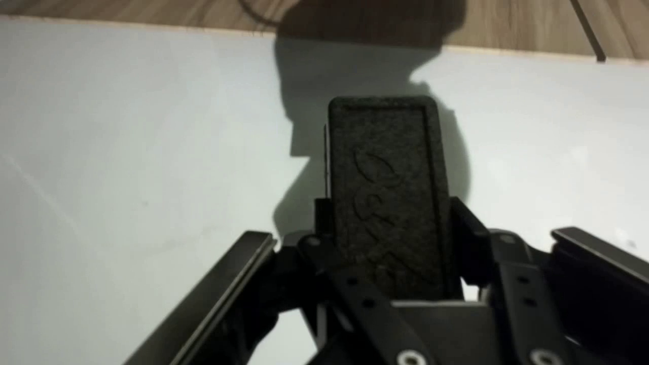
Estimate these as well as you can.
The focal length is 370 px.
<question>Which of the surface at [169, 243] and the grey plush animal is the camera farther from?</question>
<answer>Not in this picture.</answer>
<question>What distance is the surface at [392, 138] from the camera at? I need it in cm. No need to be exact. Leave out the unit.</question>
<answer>16</answer>
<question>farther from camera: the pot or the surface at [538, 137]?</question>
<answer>No pot in this image.</answer>
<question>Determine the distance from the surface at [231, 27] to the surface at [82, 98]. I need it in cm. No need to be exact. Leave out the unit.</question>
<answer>22</answer>
